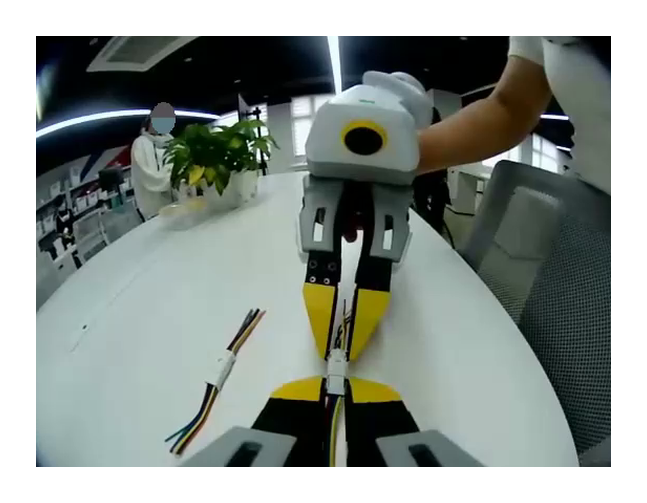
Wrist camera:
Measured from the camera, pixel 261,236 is 0.41 m away.
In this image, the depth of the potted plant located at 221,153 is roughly 0.56 m.
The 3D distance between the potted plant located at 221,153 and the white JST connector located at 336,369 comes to 0.65 m.
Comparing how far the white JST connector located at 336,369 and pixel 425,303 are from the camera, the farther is pixel 425,303.
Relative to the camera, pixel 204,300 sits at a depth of 0.24 m.
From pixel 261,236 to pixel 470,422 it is 0.41 m.
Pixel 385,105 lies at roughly 0.11 m from the camera.
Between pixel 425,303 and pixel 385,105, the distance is 0.18 m.
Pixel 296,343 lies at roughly 0.17 m from the camera.
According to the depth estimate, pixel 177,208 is 0.57 m from the camera.
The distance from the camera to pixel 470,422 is 0.09 m.
